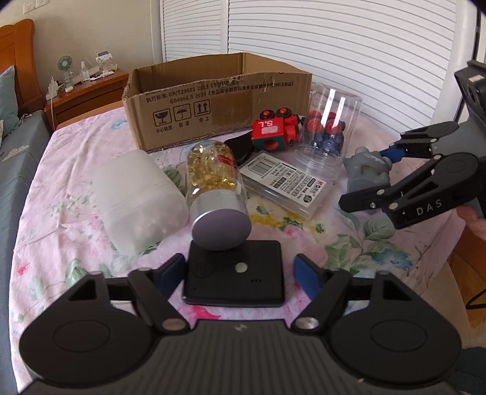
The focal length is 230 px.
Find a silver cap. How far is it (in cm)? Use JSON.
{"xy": [220, 220], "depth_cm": 13.4}
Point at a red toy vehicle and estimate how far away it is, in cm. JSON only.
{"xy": [275, 131], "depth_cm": 23.3}
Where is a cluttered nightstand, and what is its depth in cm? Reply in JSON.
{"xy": [90, 95], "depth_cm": 81.8}
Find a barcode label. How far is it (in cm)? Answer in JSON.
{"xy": [262, 165], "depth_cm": 22.5}
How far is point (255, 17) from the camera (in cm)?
55.4
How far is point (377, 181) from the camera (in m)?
0.175
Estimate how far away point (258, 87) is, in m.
0.256
